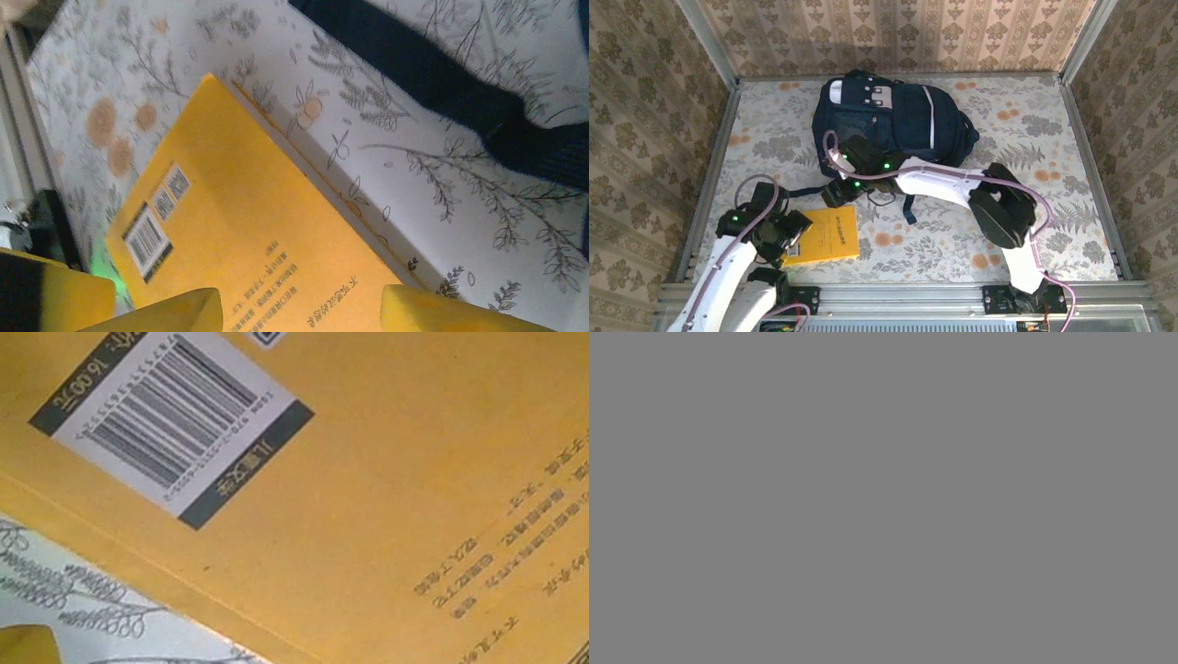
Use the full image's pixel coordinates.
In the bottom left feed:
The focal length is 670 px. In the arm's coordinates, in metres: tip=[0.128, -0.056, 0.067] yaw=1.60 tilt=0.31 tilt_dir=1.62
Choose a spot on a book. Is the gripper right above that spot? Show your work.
Book: pixel (466, 387)
Where the gripper would land: (274, 484)
Gap right in the picture ~ 0.039 m
Gap up in the picture ~ 0.016 m
Picture right, in the arm's axes = (cos(yaw), sin(yaw)) = (cos(1.60), sin(1.60)) = (-0.029, 1.000)
Picture up, in the arm's axes = (-sin(yaw), cos(yaw)) = (-1.000, -0.029)
Move = gap right * picture right + gap up * picture up = 0.039 * (-0.029, 1.000) + 0.016 * (-1.000, -0.029) = (-0.017, 0.039) m
Goal = tip + move = (0.128, -0.056) + (-0.017, 0.039) = (0.111, -0.017) m
Distance to move = sqrt((-0.017)**2 + 0.039**2) = 0.043 m
Lined up (within 0.02 m)? 0.043 >= 0.02, so no
